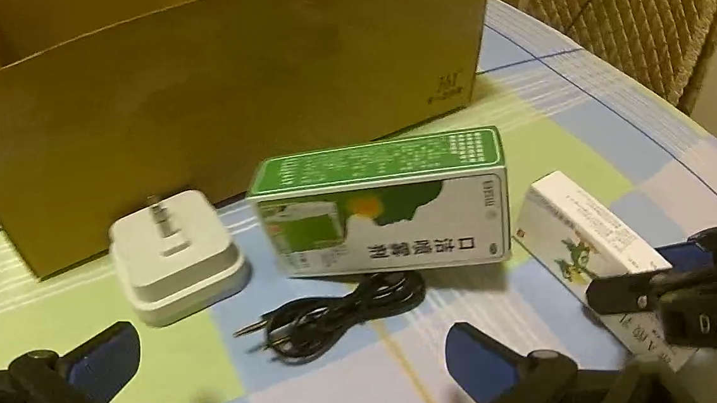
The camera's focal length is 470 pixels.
(1) The green-and-white carton width?
Options: 0.060 m | 0.118 m | 0.016 m | 0.031 m
Solution: 0.060 m
(2) Need to know how long the green-and-white carton is before moving on.
Options: 0.052 m | 0.035 m | 0.110 m | 0.075 m
Solution: 0.110 m
(3) Which object lies further away from the lens, the green-and-white carton or the white plug adapter?
Options: the white plug adapter | the green-and-white carton
Solution: the white plug adapter
(4) Depth reading at the cardboard box located at column 119, row 74?
Options: 0.199 m | 0.105 m | 0.055 m
Solution: 0.199 m
